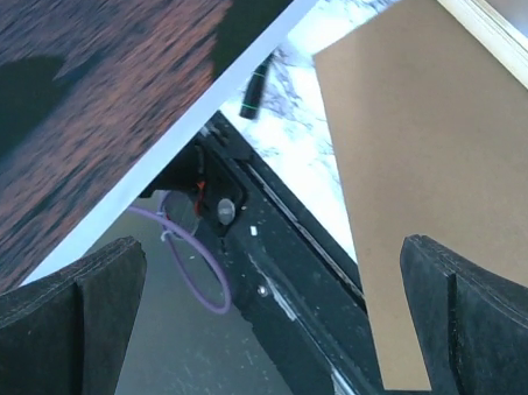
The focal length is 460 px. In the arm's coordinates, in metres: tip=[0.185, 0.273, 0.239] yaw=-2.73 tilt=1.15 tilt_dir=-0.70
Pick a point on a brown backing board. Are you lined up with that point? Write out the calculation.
Brown backing board: pixel (452, 156)
Spot straight below the gripper: (513, 233)
Gap right in the image ≈ -0.040 m
Gap up in the image ≈ 0.057 m
Image right, in the arm's axes = (cos(yaw), sin(yaw)) = (cos(-2.73), sin(-2.73)) = (-0.916, -0.400)
Image up, in the arm's axes = (-sin(yaw), cos(yaw)) = (0.400, -0.916)
Move = gap right · image right + gap up · image up = -0.040 · (-0.916, -0.400) + 0.057 · (0.400, -0.916) = (0.059, -0.036) m
Target = tip + move = (0.185, 0.273) + (0.059, -0.036) = (0.244, 0.237) m
Distance to move = √(0.059² + (-0.036)²) = 0.069 m
Lined up (within 0.02 m)? 0.069 ≥ 0.02, so no
